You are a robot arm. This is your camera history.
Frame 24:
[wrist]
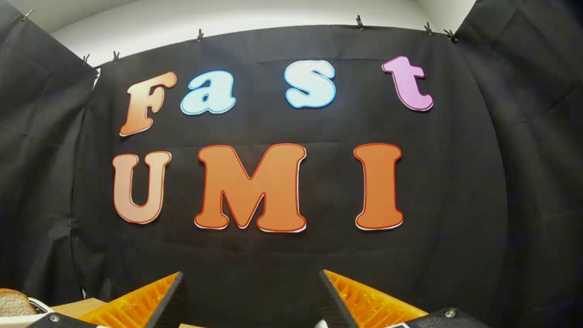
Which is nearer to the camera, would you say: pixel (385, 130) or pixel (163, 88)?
pixel (385, 130)
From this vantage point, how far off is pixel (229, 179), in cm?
86.7 cm
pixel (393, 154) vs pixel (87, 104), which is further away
pixel (87, 104)
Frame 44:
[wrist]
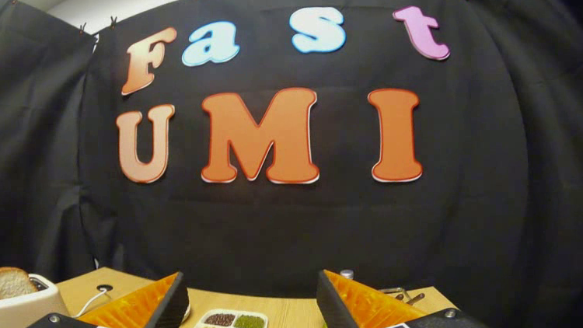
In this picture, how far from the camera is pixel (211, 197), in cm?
82.0 cm
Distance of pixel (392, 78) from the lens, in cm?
77.0 cm
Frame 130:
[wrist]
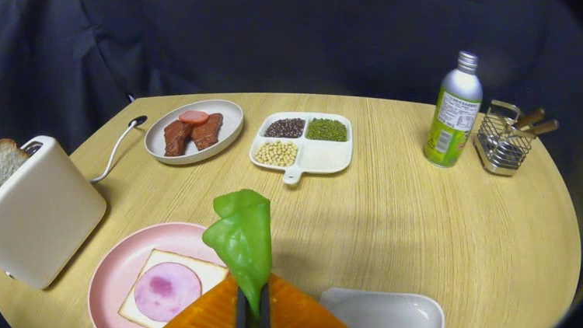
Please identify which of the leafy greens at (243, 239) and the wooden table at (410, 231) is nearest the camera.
the leafy greens
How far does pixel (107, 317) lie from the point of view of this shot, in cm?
18.2 cm
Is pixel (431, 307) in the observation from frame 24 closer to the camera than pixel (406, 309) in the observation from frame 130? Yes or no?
no
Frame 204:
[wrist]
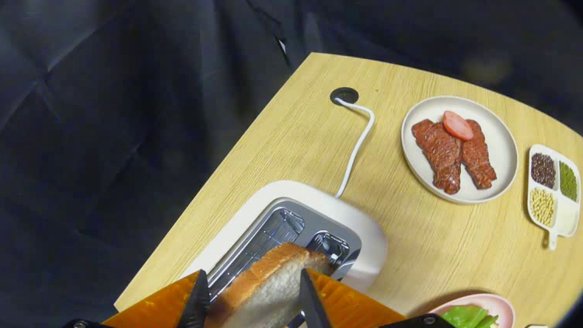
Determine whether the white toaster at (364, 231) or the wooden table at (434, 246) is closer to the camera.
the white toaster
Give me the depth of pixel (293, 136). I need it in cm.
47.6 cm
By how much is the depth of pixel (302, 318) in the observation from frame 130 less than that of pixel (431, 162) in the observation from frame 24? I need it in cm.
74.4 cm
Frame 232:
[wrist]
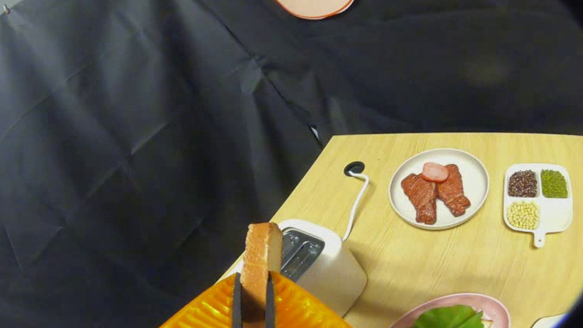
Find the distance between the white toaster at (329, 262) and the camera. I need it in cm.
27.4 cm
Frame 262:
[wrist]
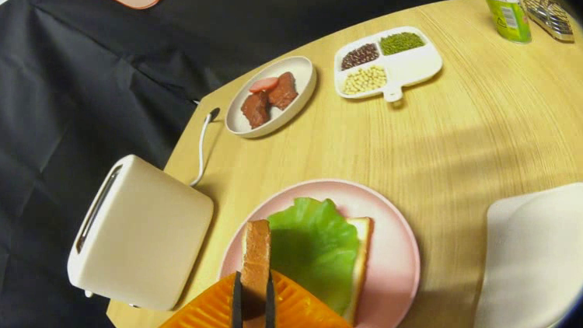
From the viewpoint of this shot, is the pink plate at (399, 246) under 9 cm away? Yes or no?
no
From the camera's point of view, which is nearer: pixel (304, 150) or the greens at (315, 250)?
the greens at (315, 250)
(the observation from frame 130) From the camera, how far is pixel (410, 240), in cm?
27.1 cm
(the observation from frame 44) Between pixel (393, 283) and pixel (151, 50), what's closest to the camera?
pixel (393, 283)
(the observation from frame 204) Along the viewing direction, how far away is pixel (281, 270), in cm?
12.9 cm
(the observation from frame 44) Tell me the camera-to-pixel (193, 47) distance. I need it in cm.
90.4 cm
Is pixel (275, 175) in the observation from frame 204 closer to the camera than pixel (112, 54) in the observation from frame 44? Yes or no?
yes
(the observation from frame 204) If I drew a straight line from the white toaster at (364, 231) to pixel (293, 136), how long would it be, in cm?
32.9 cm
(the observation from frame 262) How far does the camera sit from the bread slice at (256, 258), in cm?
14.0 cm
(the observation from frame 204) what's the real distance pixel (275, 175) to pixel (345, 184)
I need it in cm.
12.4 cm
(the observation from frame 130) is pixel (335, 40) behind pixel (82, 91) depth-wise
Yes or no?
no
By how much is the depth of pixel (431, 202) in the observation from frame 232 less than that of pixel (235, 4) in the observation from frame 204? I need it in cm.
25.2 cm
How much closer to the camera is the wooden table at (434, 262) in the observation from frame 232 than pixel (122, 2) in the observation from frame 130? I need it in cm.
25.8 cm
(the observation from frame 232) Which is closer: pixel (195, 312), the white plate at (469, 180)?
pixel (195, 312)
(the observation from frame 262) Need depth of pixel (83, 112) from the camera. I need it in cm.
77.5 cm
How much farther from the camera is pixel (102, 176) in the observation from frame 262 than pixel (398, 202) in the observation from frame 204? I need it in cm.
46.8 cm
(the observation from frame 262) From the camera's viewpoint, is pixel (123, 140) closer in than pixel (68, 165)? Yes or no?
no
